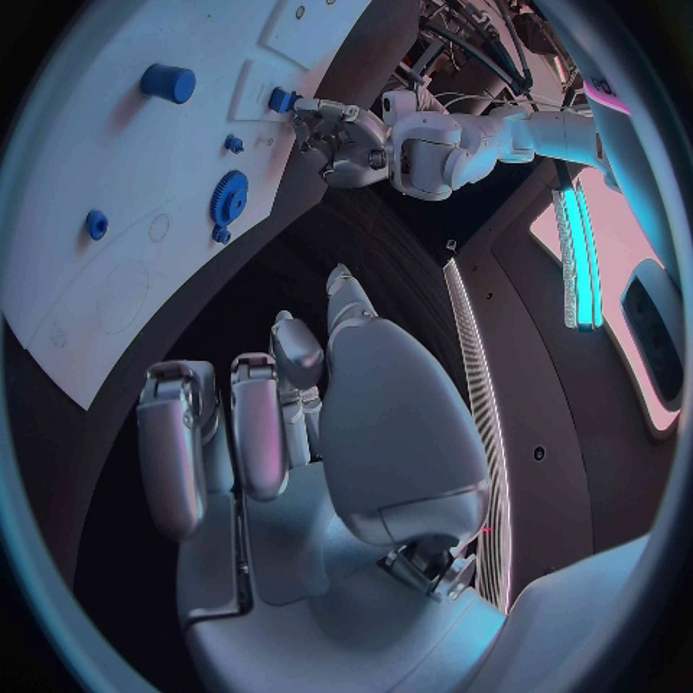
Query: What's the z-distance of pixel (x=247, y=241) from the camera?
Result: About 34.2 centimeters
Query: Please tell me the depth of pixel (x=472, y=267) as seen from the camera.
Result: About 243.6 centimeters
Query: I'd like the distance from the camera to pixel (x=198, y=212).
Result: About 16.3 centimeters
